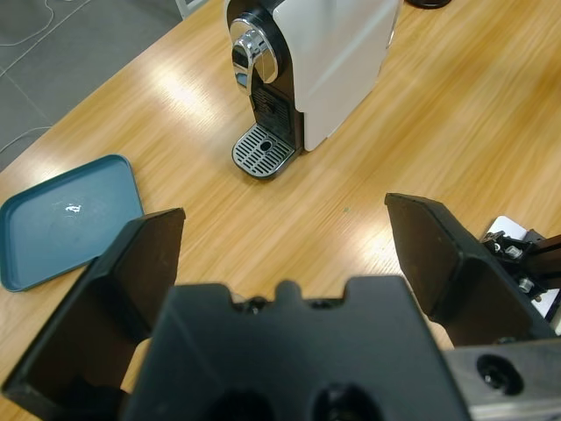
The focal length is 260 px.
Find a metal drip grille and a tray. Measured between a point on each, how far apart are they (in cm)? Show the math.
Metal drip grille: pixel (259, 153), depth: about 40.3 cm
Tray: pixel (61, 223), depth: about 41.2 cm
Gap across the image: about 33.6 cm
Depth gap = 41.2 - 40.3 = 0.9 cm
Straight-line distance = sqrt(gap across the image^2 + depth gap^2) = sqrt(33.6^2 + 0.9^2) = 33.6 cm
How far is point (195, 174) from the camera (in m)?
0.426
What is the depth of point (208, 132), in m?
0.451
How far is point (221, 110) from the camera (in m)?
0.463
